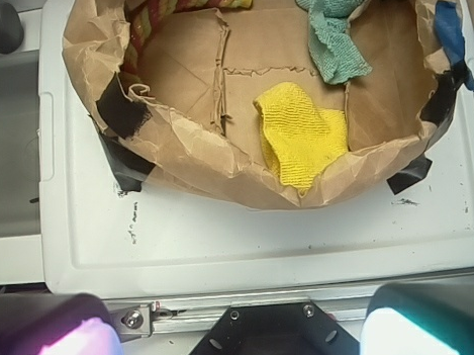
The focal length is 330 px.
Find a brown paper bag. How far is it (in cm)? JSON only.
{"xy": [394, 101], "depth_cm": 28.2}
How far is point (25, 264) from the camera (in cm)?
29.5
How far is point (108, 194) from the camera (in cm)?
28.9
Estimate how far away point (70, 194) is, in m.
0.29
